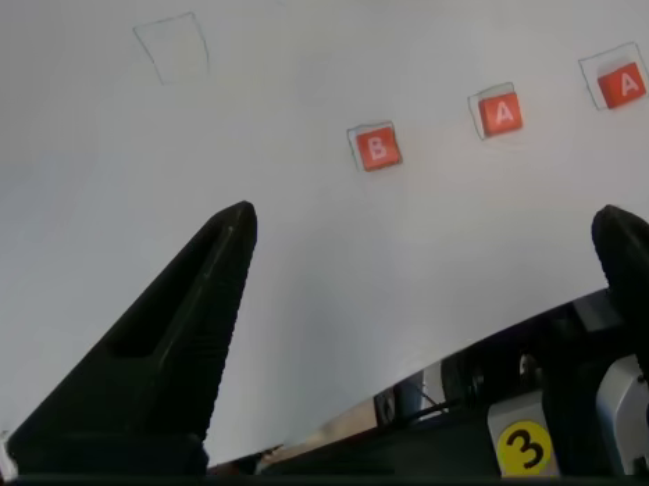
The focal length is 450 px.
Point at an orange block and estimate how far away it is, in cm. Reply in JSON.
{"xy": [621, 84], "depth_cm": 38.7}
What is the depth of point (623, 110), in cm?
40.5
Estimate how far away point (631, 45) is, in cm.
40.1
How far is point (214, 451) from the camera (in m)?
0.389
